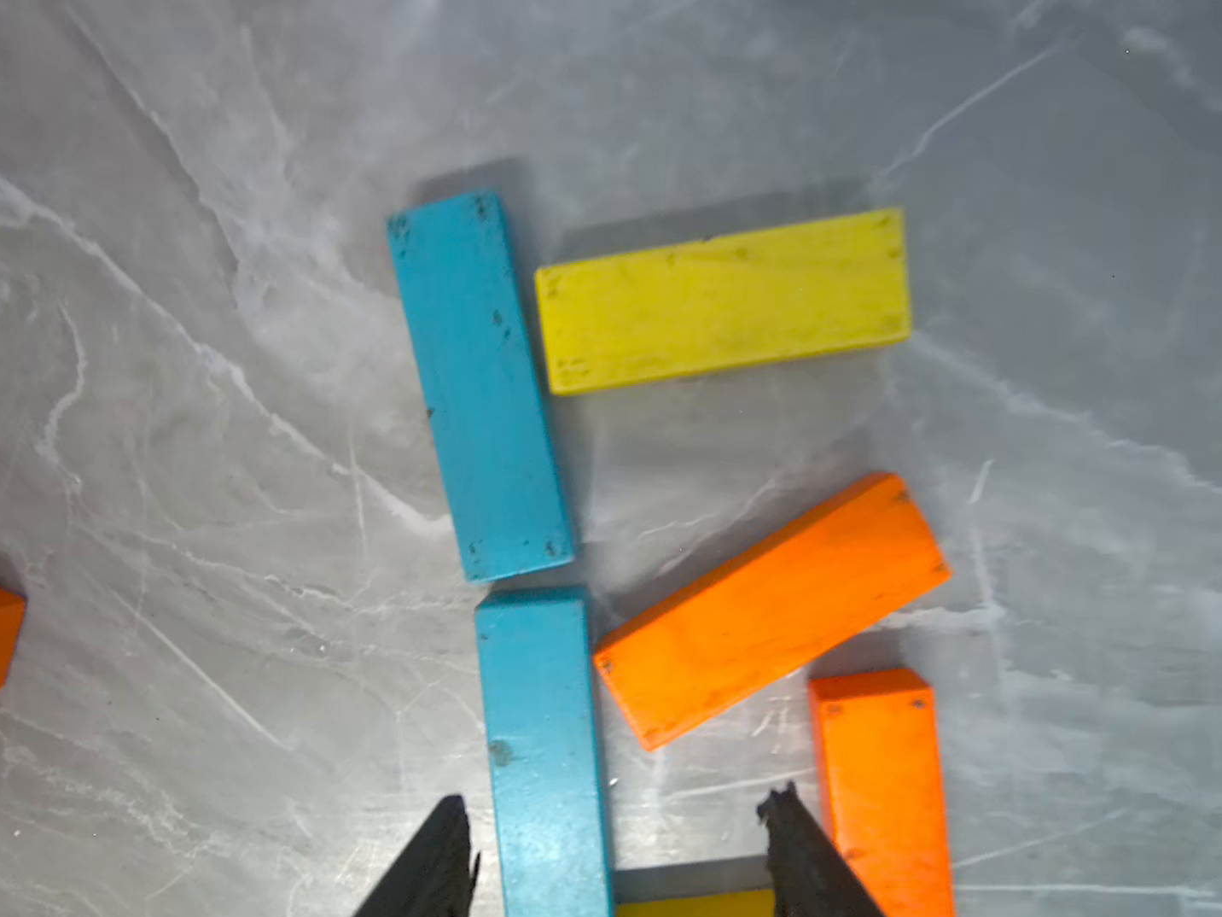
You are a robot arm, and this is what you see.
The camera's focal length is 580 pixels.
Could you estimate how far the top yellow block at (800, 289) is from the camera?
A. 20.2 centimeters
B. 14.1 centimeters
B

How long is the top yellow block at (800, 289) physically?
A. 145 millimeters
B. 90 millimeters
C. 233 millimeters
B

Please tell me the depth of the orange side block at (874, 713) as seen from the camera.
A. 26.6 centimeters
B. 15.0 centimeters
B

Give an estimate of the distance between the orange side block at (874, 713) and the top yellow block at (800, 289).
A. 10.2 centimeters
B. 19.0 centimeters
A

